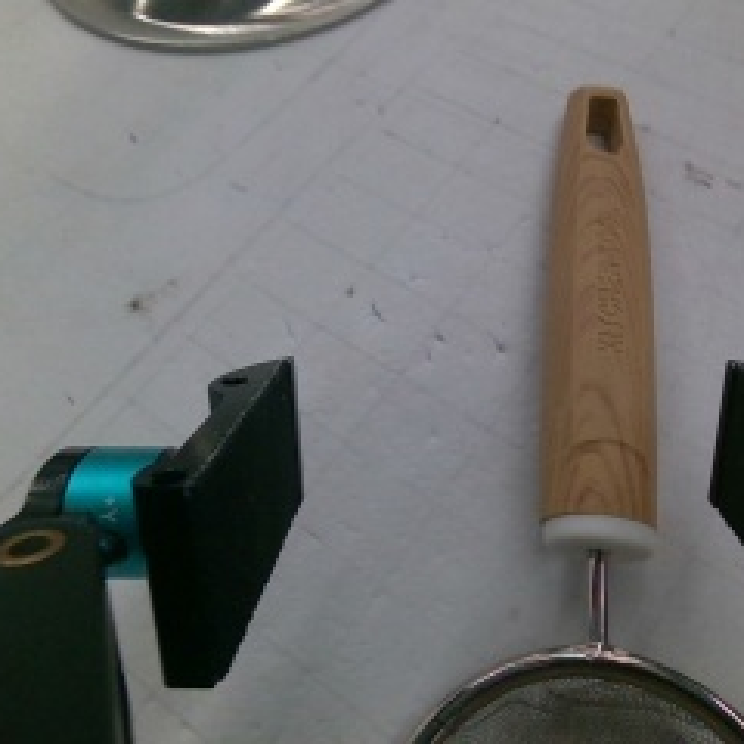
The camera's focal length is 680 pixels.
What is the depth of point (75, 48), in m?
0.210
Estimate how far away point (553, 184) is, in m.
0.177
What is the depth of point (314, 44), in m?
0.207
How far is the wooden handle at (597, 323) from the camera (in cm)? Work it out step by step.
True span ≈ 2.2 cm
Endpoints: (544, 323), (652, 323)
Apparent span = 652 - 544 = 108 px
Distance from the camera = focal length * true span / apparent span = 680 * 2.2 / 108 = 13.9 cm
